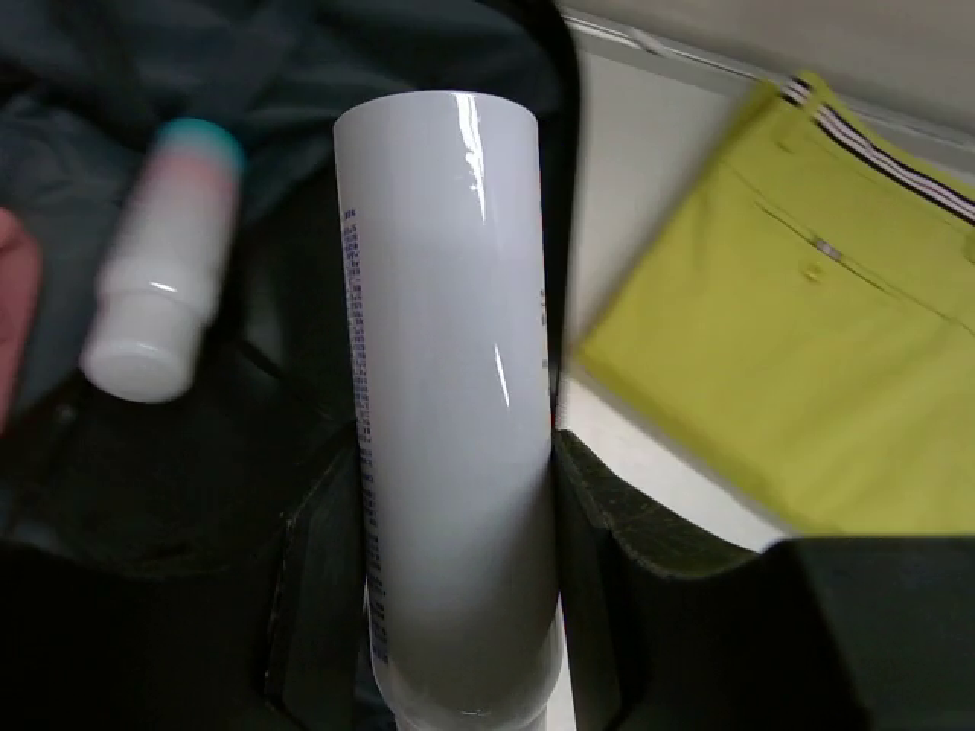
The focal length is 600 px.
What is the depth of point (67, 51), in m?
0.291
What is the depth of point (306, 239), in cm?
30.1
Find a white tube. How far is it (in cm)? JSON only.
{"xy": [444, 383], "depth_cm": 10.8}
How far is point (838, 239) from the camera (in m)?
0.402
